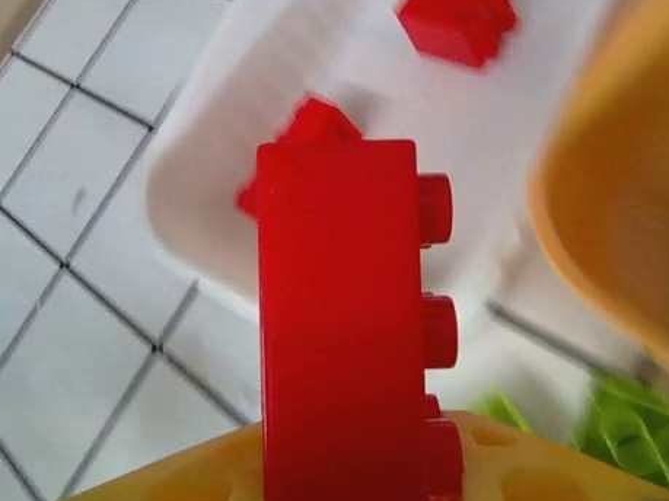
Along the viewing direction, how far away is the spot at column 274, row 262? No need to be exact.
6 centimeters
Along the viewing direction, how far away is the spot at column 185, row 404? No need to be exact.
28 centimeters
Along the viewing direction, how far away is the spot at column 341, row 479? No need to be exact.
6 centimeters
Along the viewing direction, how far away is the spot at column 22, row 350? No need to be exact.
35 centimeters
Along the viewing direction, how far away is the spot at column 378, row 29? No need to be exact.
30 centimeters
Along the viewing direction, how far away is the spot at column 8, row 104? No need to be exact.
44 centimeters
